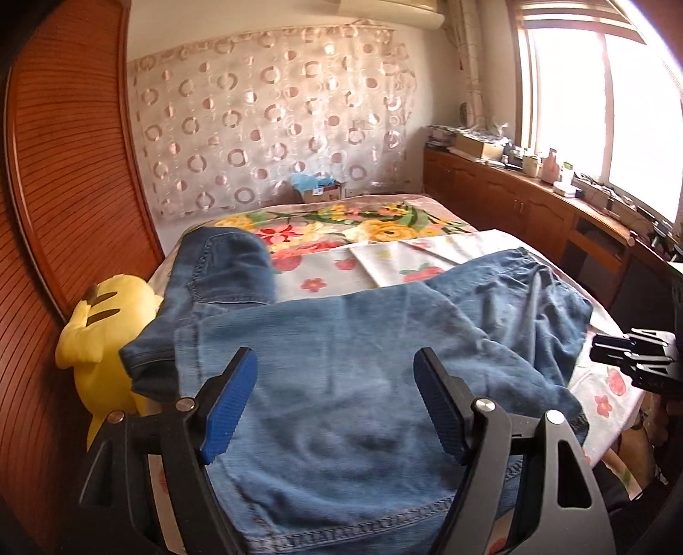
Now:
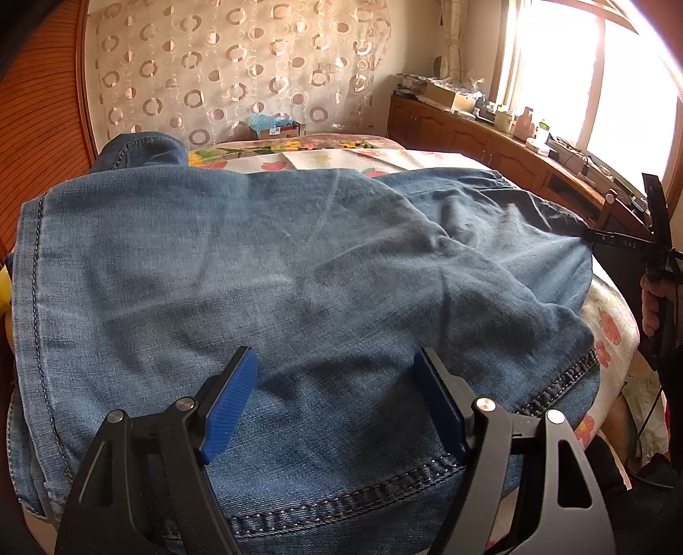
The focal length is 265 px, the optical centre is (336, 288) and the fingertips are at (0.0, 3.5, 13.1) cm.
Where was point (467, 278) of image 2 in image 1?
[501, 374]
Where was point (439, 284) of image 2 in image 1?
[483, 379]
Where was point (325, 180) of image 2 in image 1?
[400, 297]
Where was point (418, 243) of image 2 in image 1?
[469, 347]
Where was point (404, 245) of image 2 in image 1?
[459, 350]
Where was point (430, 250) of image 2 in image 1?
[476, 352]
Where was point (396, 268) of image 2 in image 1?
[455, 369]
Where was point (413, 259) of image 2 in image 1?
[466, 361]
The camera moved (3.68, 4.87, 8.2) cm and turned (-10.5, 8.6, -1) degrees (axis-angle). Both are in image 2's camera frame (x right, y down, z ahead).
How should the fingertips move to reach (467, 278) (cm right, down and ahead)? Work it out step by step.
In image 1: (501, 374)
Lens distortion: too large to triangulate
Depth ≈ 14.2 cm
Right of the camera ≈ 7.7 cm
Down from the camera ≈ -0.6 cm
Offset = (right, down, depth) − fingertips = (7.7, -0.6, 14.2) − (0.0, 3.5, 13.1) = (7.7, -4.1, 1.1) cm
Would closing now pinch that exact spot? no
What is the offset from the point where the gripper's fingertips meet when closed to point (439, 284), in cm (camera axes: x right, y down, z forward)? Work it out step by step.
In image 1: (483, 379)
Lens distortion: too large to triangulate
Depth ≈ 14.1 cm
Right of the camera ≈ 5.8 cm
Down from the camera ≈ -0.2 cm
Offset = (right, down, depth) − fingertips = (5.8, -0.2, 14.1) − (0.0, 3.5, 13.1) = (5.8, -3.7, 1.0) cm
Would closing now pinch that exact spot? no
